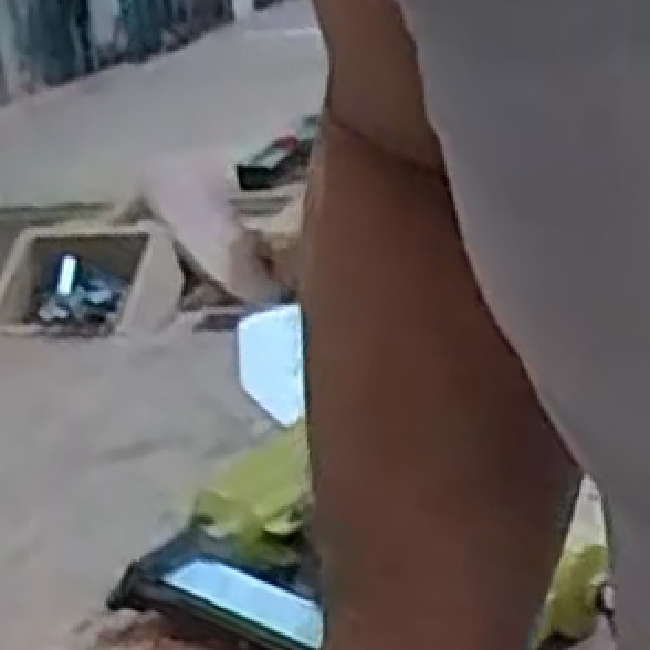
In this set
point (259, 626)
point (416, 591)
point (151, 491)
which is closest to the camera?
point (416, 591)

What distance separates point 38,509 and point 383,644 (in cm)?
73.5

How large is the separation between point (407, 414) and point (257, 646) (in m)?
0.486

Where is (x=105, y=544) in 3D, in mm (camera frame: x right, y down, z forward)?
(-154, 154, 1040)

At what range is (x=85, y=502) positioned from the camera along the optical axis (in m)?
1.096

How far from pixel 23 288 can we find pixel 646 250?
1403mm

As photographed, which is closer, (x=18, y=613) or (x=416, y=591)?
(x=416, y=591)

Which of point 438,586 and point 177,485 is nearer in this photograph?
point 438,586

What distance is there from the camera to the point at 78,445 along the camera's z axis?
119.0cm

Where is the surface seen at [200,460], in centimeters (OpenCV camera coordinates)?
(-9.9, 10.8, 118.1)

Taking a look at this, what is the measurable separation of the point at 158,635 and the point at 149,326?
2.311ft

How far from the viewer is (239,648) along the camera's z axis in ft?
2.871

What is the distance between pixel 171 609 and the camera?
89.7 cm

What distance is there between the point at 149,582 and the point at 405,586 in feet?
1.727

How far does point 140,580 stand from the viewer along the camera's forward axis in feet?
2.969

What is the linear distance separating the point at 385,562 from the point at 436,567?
0.047ft

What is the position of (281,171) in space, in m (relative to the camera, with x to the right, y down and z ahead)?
(-0.062, -0.217, 2.154)

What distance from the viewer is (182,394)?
127.7 centimetres

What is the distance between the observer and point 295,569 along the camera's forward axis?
3.061ft

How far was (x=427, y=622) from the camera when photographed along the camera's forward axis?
1.304 feet

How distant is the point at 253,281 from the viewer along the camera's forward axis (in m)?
1.792

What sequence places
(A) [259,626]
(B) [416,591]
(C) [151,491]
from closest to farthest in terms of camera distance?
(B) [416,591] → (A) [259,626] → (C) [151,491]
